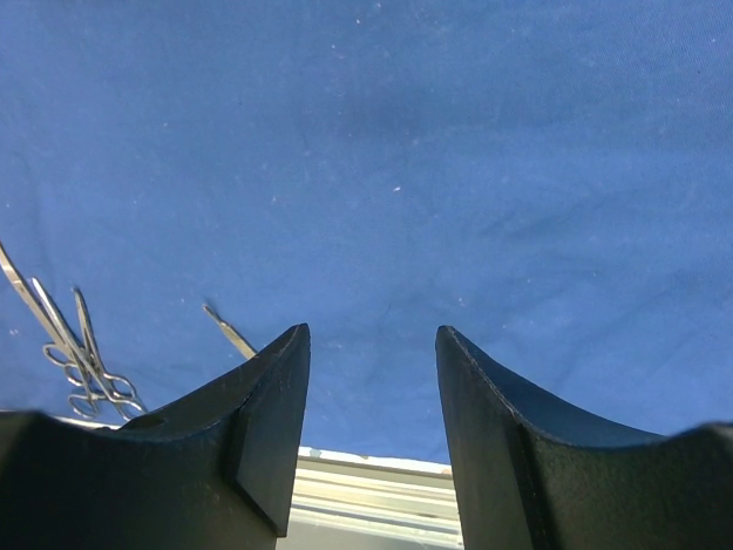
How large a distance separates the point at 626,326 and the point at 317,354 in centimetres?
18.7

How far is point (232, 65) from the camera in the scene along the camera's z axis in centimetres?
21.7

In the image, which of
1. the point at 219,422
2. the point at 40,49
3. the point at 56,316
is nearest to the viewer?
the point at 219,422

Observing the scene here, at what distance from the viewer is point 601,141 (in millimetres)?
192

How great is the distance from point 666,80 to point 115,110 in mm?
261

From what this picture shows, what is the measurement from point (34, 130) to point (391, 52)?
217 millimetres

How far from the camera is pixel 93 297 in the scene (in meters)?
0.342

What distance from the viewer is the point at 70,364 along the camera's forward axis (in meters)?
0.403

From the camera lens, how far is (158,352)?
0.354 m

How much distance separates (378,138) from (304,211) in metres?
0.058

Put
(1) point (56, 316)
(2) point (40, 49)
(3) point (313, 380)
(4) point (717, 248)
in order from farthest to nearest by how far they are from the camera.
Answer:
(1) point (56, 316) > (3) point (313, 380) > (2) point (40, 49) > (4) point (717, 248)

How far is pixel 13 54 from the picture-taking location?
24.5cm

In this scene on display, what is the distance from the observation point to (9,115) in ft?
0.881

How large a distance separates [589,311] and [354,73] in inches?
6.54

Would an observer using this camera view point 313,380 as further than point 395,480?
No

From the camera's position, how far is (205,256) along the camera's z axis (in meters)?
0.285

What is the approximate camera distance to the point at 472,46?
186 millimetres

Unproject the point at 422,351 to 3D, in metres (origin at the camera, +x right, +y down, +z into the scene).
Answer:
(0.035, 0.047, 0.285)

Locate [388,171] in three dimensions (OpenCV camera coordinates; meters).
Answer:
(0.011, -0.050, 0.225)

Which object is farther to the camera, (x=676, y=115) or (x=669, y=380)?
(x=669, y=380)

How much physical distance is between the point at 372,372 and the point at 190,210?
0.152m

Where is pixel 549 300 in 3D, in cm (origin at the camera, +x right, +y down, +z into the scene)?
(9.6, 1.4, 24.0)

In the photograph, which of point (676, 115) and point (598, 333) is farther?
point (598, 333)
